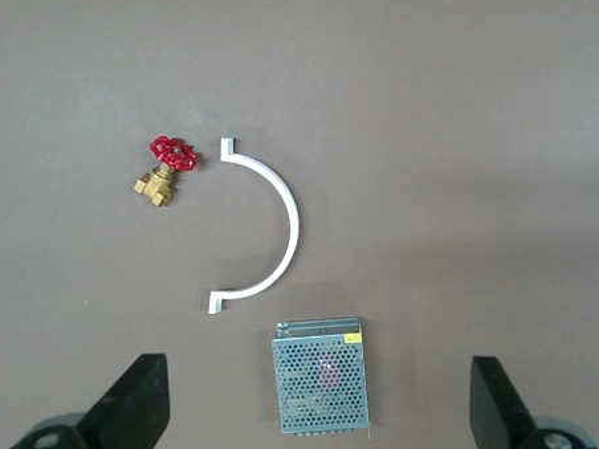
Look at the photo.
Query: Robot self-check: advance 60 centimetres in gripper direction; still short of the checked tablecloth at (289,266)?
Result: No checked tablecloth in view, so I can't say.
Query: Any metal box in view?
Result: yes
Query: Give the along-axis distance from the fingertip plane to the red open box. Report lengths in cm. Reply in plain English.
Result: I don't see any red open box in this image.
